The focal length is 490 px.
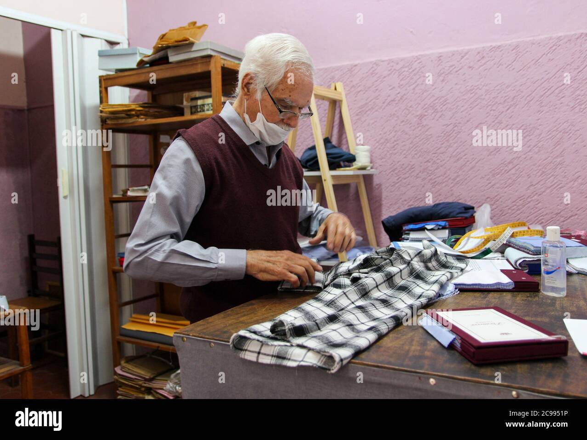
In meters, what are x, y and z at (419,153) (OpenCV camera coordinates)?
(0.64, -0.34, 2.49)

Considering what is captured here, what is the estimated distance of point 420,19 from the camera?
2.44m

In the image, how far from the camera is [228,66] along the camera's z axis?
254 cm

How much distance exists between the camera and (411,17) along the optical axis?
2458 mm

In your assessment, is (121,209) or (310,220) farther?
(121,209)

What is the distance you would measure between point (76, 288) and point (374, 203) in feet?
6.23

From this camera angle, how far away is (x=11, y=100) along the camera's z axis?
399 centimetres

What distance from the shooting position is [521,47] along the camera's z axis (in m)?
2.23

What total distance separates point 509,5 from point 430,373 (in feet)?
6.72

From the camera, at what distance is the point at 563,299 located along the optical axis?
4.19 feet

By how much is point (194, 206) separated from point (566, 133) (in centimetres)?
172

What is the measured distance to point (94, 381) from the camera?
3.13 metres

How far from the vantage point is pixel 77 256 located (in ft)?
9.91

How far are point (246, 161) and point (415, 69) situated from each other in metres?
1.32

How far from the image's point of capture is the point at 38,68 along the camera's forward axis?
393 centimetres

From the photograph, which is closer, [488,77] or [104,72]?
[488,77]

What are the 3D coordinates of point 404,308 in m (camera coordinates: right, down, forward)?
(0.25, 0.20, 1.11)

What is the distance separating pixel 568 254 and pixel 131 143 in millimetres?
2795

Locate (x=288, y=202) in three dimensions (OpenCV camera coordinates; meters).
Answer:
(-0.02, -0.06, 1.71)

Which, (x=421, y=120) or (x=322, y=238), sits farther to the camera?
(x=421, y=120)

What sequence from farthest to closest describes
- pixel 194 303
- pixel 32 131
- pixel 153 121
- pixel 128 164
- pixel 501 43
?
pixel 32 131
pixel 128 164
pixel 153 121
pixel 501 43
pixel 194 303

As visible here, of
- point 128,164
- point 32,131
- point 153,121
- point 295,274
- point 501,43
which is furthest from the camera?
point 32,131

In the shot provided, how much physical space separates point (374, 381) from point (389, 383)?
0.09 feet
